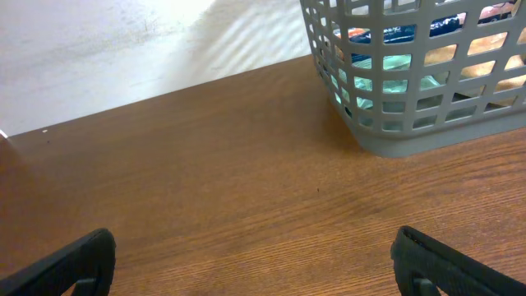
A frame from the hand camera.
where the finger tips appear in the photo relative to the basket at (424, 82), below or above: Below
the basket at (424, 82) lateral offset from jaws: Right by 14.3 cm
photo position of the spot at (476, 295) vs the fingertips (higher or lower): Lower
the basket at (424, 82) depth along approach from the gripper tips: 16.8 cm
